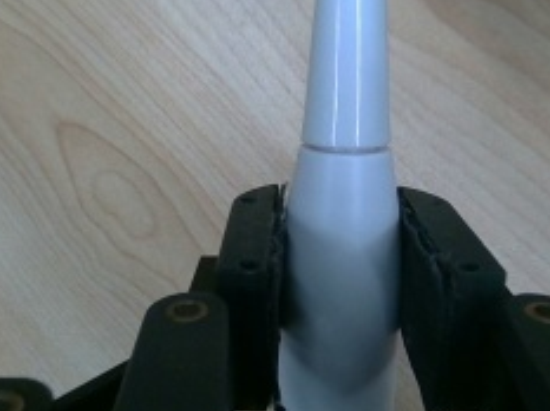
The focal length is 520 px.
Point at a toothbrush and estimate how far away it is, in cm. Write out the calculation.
Pixel: (338, 331)
Opposite edges: (292, 194), (396, 199)
Apparent span = sqrt((396 - 292)**2 + (199 - 194)**2) = 104 px
Real span ~ 1.8 cm
Depth = focal length * real span / apparent span = 520 * 1.8 / 104 = 9.0 cm
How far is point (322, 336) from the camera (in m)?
0.090
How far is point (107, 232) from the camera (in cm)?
15.5
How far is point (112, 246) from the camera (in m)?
0.154
